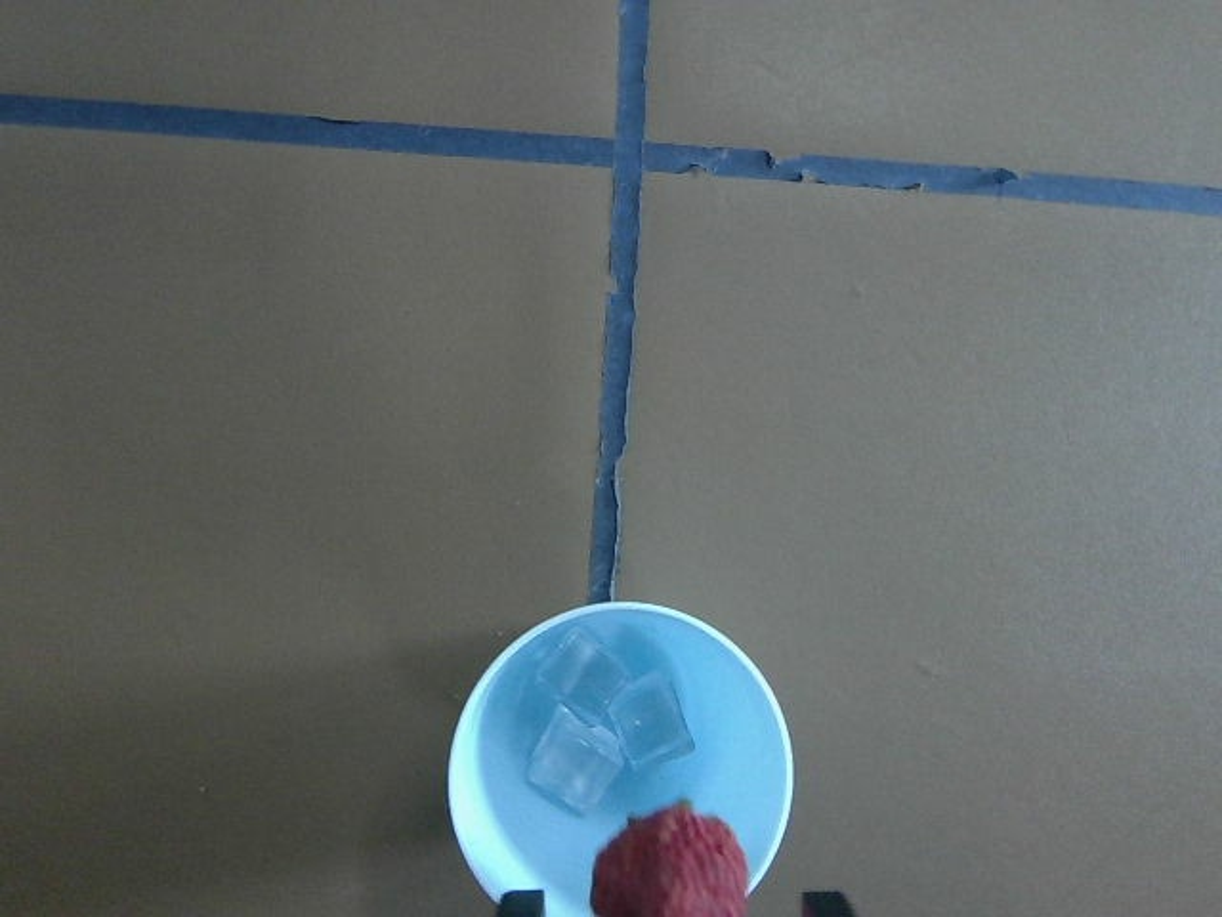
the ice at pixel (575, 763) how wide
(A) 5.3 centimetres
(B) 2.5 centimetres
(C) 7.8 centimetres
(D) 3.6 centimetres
(B) 2.5 centimetres
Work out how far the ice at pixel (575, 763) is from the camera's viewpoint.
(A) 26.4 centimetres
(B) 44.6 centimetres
(A) 26.4 centimetres
